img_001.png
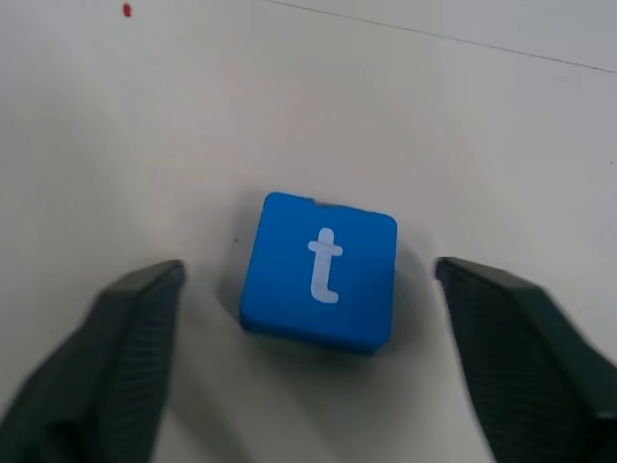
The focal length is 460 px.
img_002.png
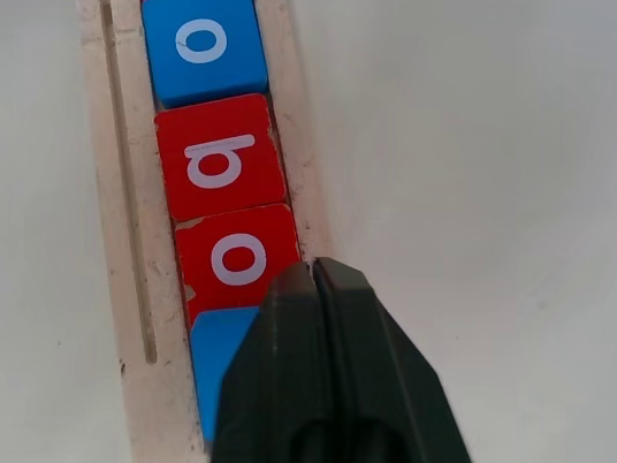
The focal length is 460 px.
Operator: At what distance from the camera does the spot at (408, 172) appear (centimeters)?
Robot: 14.0 cm or so.
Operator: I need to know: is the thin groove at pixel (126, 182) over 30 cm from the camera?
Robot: nope
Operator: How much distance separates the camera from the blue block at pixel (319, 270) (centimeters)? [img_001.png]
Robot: About 9.6 cm.
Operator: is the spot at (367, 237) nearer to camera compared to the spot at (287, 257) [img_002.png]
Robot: nope
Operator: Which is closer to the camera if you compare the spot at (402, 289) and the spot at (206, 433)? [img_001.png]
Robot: Looks like the spot at (206, 433).
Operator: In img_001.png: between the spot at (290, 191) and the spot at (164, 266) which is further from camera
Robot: The spot at (290, 191) is farther.
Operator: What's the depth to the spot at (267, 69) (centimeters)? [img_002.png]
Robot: Depth: 12.5 cm.
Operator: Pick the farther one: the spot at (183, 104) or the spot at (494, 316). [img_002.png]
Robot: The spot at (494, 316), I'd say.
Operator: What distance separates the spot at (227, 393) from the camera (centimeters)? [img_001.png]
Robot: About 9.2 cm from the camera.
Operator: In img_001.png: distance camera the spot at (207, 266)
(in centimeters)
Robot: 10.5 cm, roughly.
